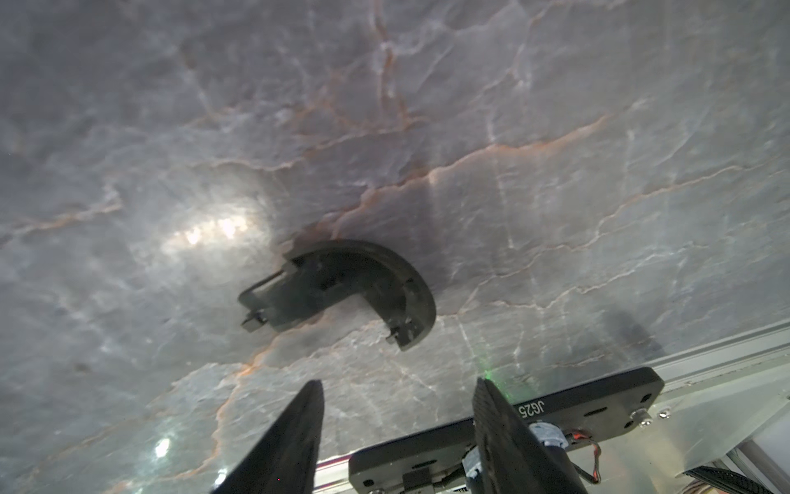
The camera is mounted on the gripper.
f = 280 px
Input: Is the cover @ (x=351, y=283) left or right of the gripper, and by how much?
Output: 0.6 inches to the left.
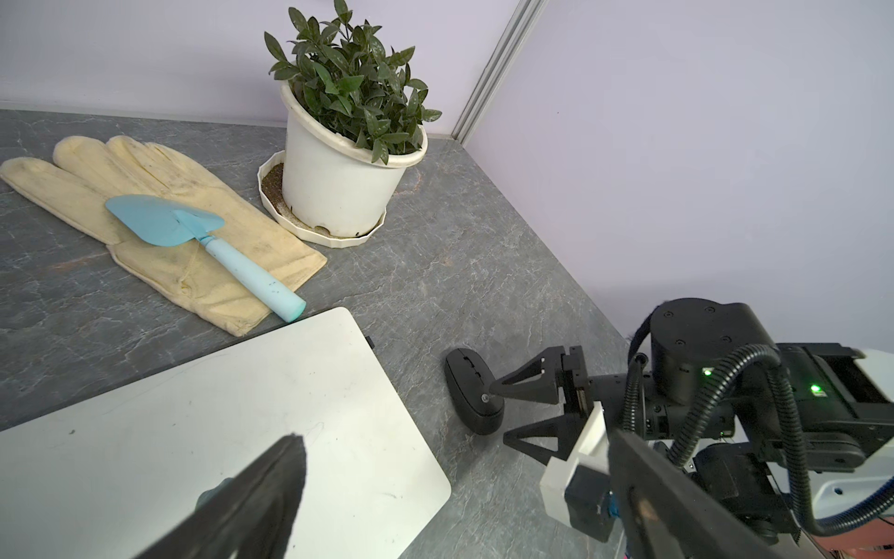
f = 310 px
Input: Is the wireless mouse @ (x=472, y=391) left or right of the gripper, and by how much?
Output: 1.0 inches to the right.
